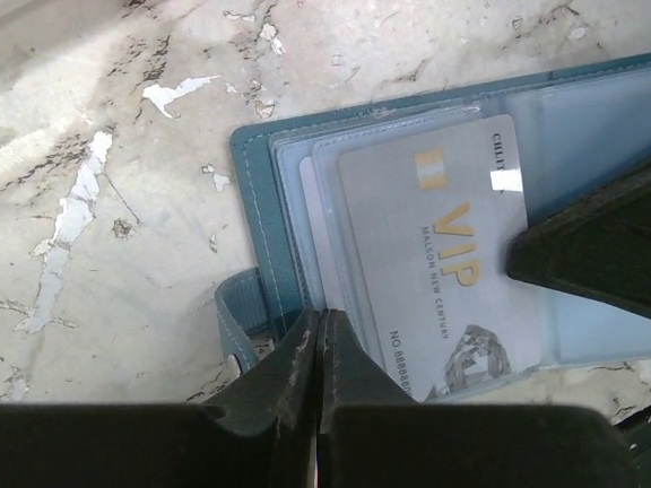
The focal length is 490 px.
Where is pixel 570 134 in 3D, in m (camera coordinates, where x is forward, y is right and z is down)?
(0.149, 0.076, -0.034)

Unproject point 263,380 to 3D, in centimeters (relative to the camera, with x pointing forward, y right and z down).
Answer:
(8.9, -1.1, 2.5)

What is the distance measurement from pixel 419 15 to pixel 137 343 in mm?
130

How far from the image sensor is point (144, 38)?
134 millimetres

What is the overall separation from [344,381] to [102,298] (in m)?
0.088

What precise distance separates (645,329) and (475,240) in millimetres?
78

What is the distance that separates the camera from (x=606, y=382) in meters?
0.187

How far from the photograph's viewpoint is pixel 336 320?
0.425ft

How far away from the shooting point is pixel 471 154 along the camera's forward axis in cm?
14.7

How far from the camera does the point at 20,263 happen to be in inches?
5.42

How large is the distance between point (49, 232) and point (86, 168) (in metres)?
0.020

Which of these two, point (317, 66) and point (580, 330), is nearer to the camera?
point (317, 66)

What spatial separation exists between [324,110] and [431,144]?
33 mm

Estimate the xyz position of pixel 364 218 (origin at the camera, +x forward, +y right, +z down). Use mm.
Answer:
(146, 12, -7)

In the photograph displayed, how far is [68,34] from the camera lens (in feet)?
0.428

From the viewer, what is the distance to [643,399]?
193 millimetres

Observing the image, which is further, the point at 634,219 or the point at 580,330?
the point at 580,330

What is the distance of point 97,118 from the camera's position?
135 millimetres

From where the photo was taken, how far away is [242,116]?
143 mm

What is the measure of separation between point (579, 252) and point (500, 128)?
0.044 metres

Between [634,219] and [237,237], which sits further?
[237,237]
